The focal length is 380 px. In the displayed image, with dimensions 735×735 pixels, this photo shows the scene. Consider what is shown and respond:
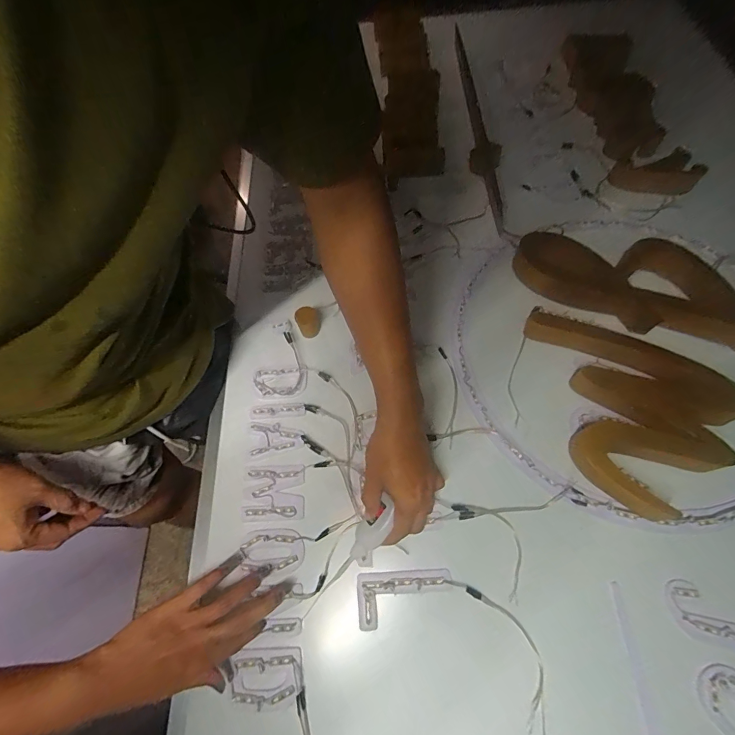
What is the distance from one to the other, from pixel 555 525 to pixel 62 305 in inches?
21.92

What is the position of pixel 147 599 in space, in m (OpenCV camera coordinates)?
(-0.657, 0.693, 1.135)

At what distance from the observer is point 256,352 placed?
58.9cm

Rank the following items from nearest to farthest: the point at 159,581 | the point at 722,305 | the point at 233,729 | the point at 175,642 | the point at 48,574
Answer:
the point at 175,642 < the point at 233,729 < the point at 722,305 < the point at 48,574 < the point at 159,581

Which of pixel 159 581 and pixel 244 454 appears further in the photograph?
pixel 159 581

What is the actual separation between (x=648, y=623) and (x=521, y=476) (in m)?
0.20

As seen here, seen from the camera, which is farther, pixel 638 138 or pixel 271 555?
pixel 638 138

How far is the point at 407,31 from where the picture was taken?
822mm

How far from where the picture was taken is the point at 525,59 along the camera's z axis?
84.2 centimetres

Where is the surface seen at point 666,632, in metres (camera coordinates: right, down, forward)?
(0.333, 0.296, 0.424)

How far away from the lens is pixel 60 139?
198 millimetres

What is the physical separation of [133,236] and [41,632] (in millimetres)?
1216

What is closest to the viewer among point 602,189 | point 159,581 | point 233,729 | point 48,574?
point 233,729

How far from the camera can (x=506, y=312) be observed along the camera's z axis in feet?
1.96

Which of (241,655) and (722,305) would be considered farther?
(722,305)

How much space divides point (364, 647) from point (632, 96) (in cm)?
106.0

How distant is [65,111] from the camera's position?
19.1 centimetres

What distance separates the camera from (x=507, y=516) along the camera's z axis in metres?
0.48

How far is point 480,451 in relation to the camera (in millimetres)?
508

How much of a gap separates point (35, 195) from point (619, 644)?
2.144ft

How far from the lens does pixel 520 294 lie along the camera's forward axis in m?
0.60

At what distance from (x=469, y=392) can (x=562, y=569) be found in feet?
0.80

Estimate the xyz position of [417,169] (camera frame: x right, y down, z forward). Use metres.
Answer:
(0.099, -0.395, 0.759)
